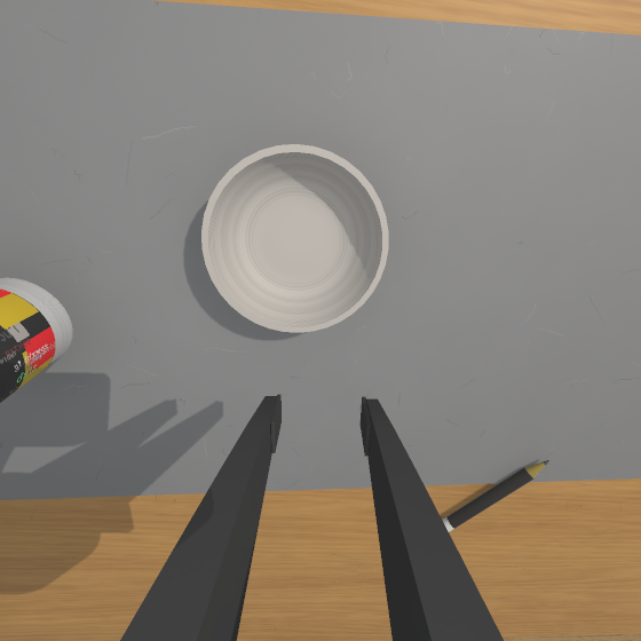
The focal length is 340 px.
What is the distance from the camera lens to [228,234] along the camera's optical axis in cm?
16.5

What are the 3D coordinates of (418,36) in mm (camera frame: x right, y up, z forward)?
(43, 125, 148)

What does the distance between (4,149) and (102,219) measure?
0.155ft

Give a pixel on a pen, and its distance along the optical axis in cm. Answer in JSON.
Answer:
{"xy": [492, 496], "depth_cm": 25.9}

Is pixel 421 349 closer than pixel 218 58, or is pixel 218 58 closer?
pixel 218 58

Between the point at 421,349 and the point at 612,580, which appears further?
the point at 612,580

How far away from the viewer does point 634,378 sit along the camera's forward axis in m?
0.232

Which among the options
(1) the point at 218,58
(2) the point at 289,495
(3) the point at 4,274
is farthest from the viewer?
(2) the point at 289,495

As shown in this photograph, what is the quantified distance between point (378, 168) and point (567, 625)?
0.511 metres

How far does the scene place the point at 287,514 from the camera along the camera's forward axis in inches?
10.50

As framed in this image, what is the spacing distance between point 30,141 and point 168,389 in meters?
0.142

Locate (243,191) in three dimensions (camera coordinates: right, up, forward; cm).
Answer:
(-3.6, 6.0, 15.7)

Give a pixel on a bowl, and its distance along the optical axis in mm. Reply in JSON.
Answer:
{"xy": [294, 238], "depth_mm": 175}

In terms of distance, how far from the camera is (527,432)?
24.5 centimetres

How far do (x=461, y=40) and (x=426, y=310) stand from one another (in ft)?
0.423

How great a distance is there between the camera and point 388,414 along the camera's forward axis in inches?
9.06

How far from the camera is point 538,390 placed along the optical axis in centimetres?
23.1

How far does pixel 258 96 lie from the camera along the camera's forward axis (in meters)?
0.153

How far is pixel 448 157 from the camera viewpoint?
16.8 centimetres
